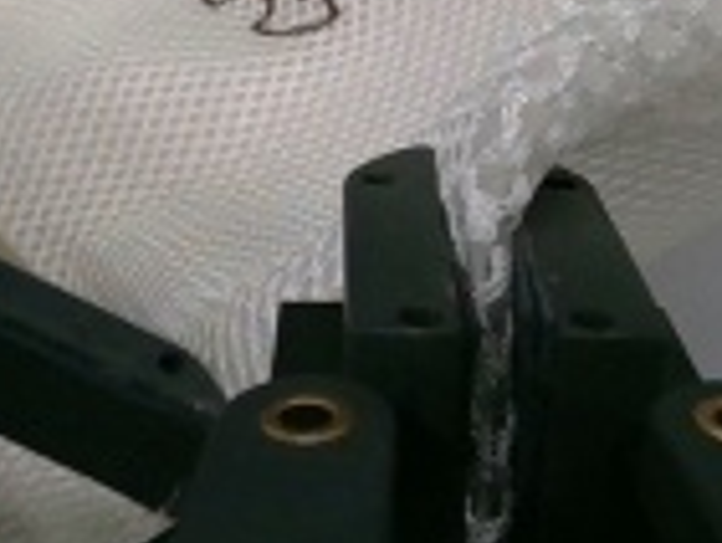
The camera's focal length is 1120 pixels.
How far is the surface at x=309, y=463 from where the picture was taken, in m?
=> I'd estimate 0.068 metres.
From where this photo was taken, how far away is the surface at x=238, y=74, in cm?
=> The camera is 21.5 centimetres from the surface at x=238, y=74.
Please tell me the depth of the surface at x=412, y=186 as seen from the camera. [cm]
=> 10.2 centimetres or so.
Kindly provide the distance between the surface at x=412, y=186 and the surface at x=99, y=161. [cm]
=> ~12.8 centimetres
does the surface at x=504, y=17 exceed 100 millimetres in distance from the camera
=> yes
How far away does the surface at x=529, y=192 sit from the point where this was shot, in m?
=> 0.099 metres or so.
